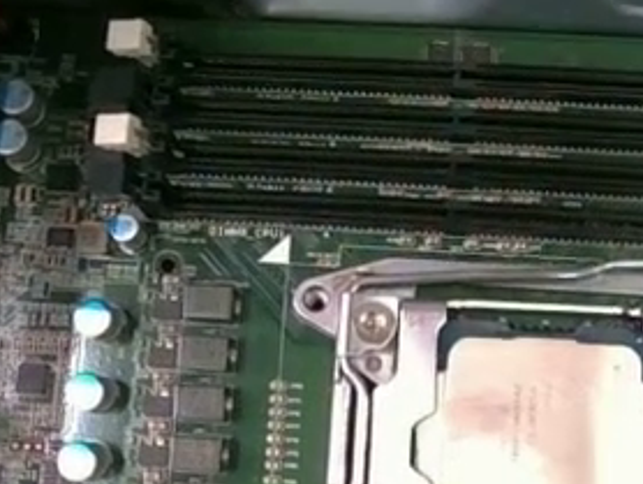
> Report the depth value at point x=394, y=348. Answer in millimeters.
186
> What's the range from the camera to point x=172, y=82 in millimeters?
196
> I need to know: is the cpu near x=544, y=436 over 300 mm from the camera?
No.
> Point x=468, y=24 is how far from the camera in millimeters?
205
